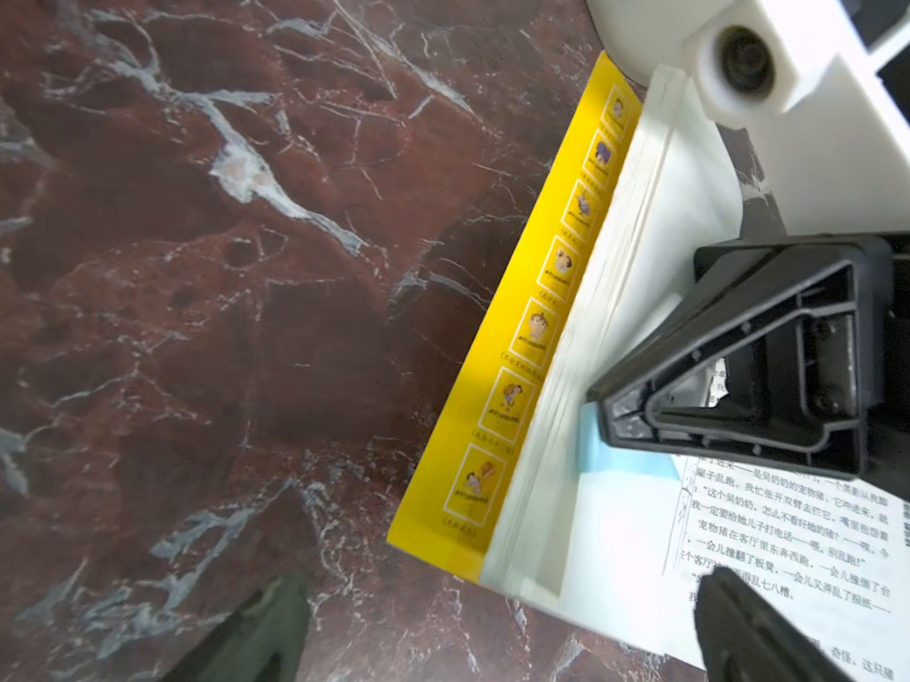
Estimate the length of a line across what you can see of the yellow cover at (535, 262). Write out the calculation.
True span ≈ 19.6 cm
Edge pixels: (431, 563), (607, 57)
Span in pixels = √((607 - 431)² + (563 - 57)²) = 536 px
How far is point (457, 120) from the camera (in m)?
0.245
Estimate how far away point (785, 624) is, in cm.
7.6
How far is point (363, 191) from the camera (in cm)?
21.1
